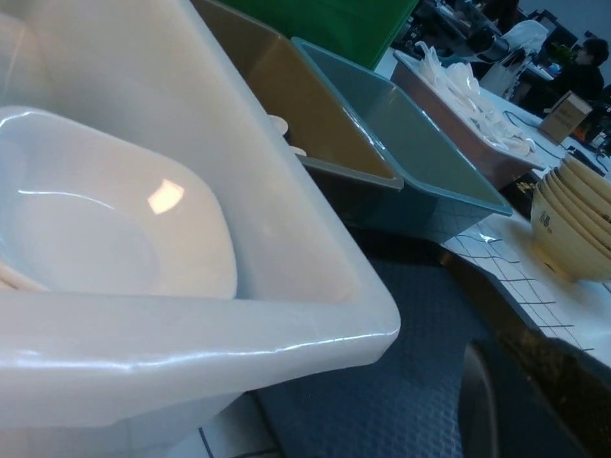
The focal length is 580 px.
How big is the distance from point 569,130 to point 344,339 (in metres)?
2.427

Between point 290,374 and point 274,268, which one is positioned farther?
point 274,268

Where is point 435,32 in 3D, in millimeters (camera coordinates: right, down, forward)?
(383, -579, 1735)

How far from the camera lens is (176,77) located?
0.362 metres

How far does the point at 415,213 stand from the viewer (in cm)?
65.9

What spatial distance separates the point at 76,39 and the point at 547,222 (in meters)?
0.773

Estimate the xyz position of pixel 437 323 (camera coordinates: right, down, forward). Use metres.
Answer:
(0.137, 0.099, 0.611)

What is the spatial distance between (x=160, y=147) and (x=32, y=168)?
9.6cm

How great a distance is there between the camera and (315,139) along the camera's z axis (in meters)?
0.668

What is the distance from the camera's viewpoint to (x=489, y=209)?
0.719m

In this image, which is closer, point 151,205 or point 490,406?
point 490,406

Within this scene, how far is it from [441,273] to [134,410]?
1.941 feet

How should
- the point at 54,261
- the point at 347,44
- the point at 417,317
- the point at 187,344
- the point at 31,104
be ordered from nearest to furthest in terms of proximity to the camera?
the point at 187,344 < the point at 54,261 < the point at 31,104 < the point at 417,317 < the point at 347,44

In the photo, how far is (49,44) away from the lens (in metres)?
0.494

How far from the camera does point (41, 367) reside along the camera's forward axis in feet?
0.473

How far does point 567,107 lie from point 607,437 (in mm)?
2571

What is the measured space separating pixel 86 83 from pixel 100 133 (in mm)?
166

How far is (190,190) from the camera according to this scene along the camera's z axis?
308 millimetres

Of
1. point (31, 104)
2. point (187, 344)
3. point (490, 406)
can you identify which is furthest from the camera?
point (31, 104)

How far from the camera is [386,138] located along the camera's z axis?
0.881 m

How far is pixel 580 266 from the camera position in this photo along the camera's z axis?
37.43 inches

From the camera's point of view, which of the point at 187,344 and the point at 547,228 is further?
the point at 547,228

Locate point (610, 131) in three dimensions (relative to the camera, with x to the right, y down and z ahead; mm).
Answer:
(1641, -525, 3198)
